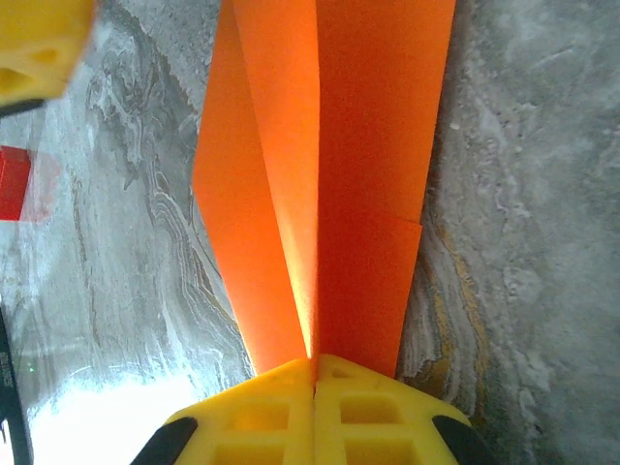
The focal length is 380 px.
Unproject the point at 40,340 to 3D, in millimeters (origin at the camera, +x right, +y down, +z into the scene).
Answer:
(-214, 85, 296)

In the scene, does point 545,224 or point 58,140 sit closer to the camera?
point 545,224

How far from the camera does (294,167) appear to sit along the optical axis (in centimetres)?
9.6

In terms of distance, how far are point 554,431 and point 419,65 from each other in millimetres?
74

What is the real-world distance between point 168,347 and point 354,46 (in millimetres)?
133

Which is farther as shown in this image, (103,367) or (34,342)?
(34,342)

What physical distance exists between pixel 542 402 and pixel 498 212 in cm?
3.5

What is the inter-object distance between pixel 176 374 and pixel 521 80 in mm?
150

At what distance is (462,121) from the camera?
7.8cm

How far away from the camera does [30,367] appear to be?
1.020ft

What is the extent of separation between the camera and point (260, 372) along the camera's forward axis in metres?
0.114

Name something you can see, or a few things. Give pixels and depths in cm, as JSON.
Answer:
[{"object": "red block", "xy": [14, 182], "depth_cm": 34.5}]

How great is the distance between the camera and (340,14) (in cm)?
9.0

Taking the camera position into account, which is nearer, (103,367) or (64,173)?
(103,367)

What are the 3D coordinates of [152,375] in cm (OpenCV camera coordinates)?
(-6.9, 6.2, 16.5)

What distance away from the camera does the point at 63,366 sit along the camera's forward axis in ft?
0.827

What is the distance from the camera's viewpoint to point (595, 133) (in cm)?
6.3

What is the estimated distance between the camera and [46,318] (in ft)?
0.929
